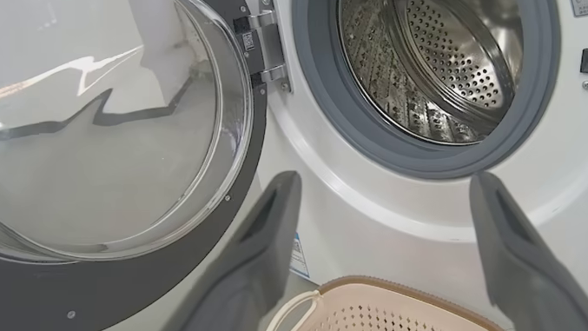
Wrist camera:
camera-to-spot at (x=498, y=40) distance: 72.0 centimetres
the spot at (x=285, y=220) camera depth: 9.7 centimetres
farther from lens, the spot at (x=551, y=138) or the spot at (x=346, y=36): The spot at (x=346, y=36)
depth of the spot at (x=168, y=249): 53.2 centimetres
